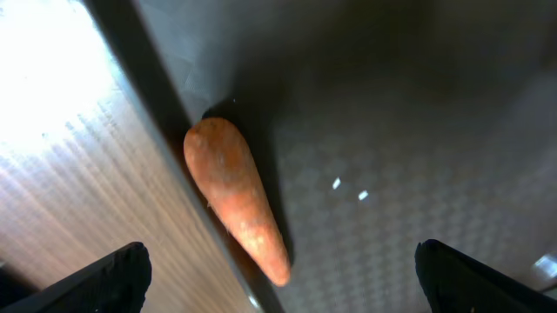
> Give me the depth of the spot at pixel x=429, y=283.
3.4 inches
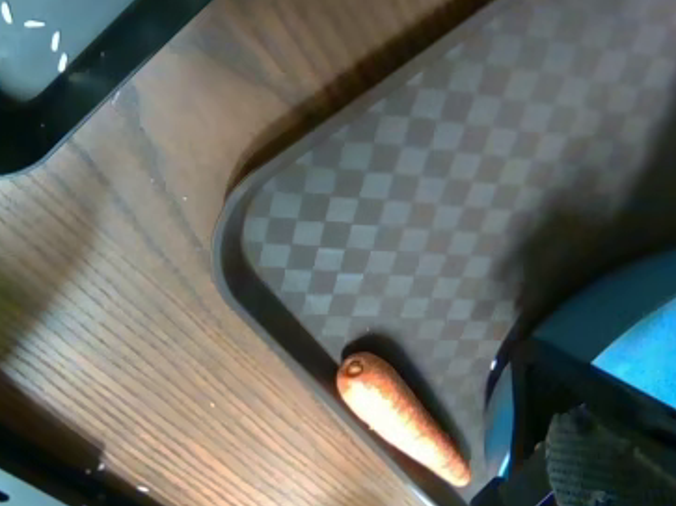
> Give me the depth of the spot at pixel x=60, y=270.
9.3 inches
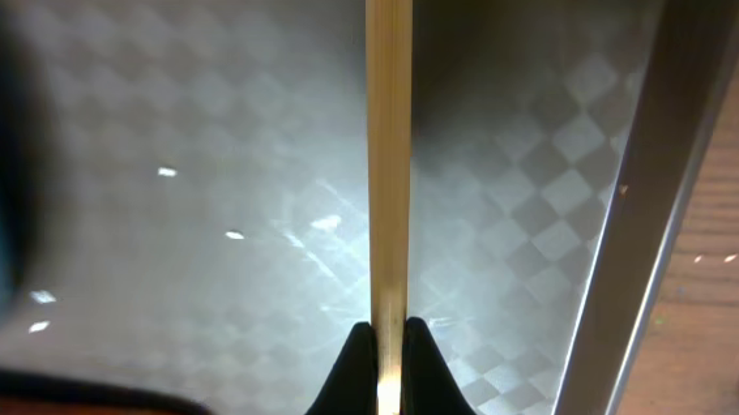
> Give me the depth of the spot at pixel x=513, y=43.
4.8 inches
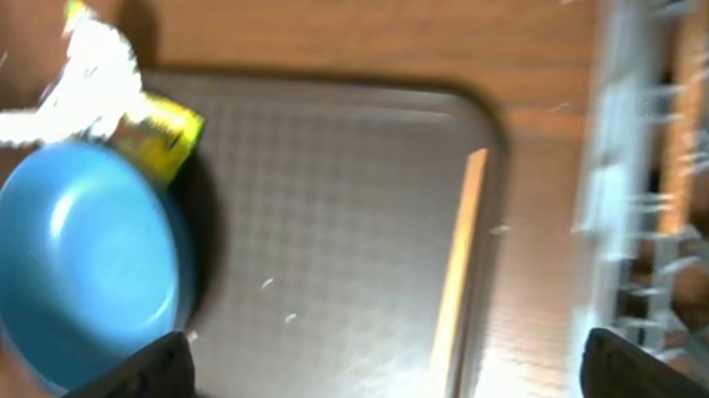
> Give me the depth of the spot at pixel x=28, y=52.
18.3 inches
